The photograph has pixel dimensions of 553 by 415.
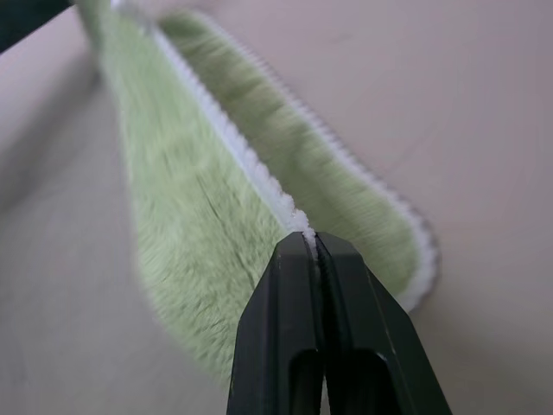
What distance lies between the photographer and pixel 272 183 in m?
0.103

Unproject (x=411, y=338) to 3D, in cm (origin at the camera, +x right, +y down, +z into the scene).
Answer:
(2.5, 2.4, 6.1)

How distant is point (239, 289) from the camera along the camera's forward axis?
4.23 inches

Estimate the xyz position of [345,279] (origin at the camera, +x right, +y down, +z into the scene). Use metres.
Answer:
(0.015, 0.015, 0.069)

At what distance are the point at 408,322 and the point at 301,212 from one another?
0.043 meters

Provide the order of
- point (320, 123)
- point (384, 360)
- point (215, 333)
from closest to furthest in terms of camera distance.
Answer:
point (384, 360) < point (215, 333) < point (320, 123)

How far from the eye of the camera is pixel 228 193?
12.9cm

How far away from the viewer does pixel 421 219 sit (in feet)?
0.440

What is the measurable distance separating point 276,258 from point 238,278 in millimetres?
38

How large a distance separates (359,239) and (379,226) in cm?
1.1

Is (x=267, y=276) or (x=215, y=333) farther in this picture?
(x=215, y=333)

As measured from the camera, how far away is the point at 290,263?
0.072 metres

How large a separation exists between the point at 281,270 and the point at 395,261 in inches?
2.67

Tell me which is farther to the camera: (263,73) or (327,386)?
(263,73)

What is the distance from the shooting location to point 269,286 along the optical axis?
6.9 cm

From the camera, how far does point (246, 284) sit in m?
0.107

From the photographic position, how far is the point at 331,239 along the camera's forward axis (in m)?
0.086

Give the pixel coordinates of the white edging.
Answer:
(234, 143)
